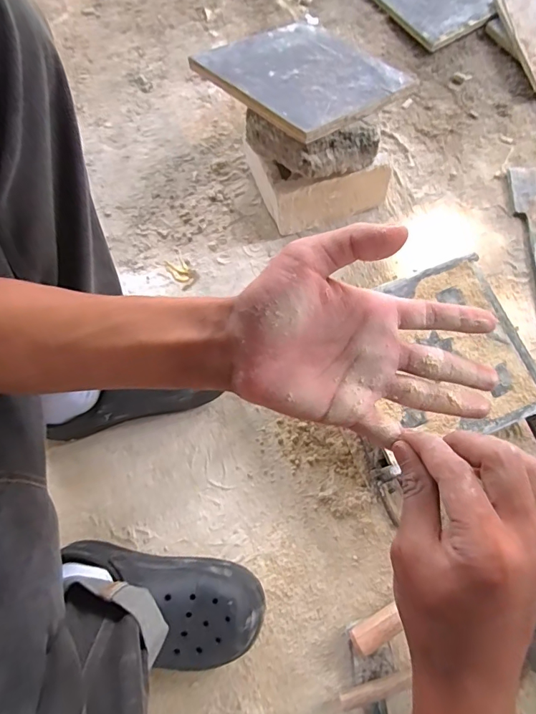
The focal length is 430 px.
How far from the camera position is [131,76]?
88.1 cm

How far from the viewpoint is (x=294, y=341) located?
0.817 feet

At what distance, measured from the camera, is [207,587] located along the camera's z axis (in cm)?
51.4

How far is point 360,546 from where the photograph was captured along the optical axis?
1.922 feet

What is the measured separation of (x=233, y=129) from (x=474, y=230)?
18.96 inches

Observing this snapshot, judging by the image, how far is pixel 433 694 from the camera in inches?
7.55

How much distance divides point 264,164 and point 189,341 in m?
0.490

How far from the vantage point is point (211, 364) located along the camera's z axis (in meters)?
0.267

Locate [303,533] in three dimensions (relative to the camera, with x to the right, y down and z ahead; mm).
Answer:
(52, 247, 598)

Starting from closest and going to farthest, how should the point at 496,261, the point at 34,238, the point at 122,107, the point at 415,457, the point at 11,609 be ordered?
the point at 415,457 → the point at 11,609 → the point at 34,238 → the point at 496,261 → the point at 122,107

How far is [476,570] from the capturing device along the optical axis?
7.08 inches

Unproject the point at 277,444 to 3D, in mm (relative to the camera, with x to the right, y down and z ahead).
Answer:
(17, 129, 638)

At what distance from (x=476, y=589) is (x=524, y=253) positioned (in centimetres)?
69.2

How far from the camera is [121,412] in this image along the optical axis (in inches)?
23.29

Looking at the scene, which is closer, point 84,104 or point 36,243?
point 36,243

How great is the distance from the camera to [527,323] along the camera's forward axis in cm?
67.2

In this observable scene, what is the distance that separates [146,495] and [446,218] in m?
0.655

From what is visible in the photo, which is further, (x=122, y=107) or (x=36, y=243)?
(x=122, y=107)

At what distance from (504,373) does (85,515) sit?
22.88 inches

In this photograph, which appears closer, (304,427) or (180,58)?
(304,427)

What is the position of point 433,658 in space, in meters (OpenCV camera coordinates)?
(0.078, 0.140, 0.193)

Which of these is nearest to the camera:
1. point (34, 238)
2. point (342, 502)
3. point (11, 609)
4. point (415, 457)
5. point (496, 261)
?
point (415, 457)

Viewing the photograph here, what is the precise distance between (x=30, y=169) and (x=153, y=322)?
18.8 cm
